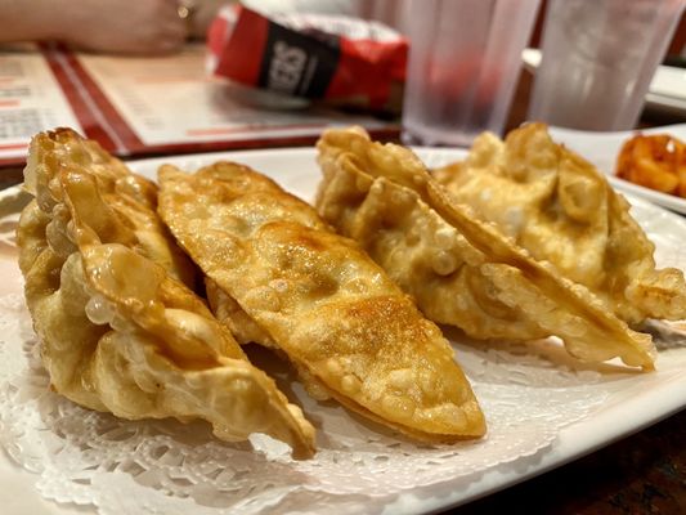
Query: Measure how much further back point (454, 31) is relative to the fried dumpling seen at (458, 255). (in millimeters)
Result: 107 mm
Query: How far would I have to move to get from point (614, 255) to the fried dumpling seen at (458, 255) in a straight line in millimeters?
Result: 39 mm
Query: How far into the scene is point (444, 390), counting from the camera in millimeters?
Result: 202 mm
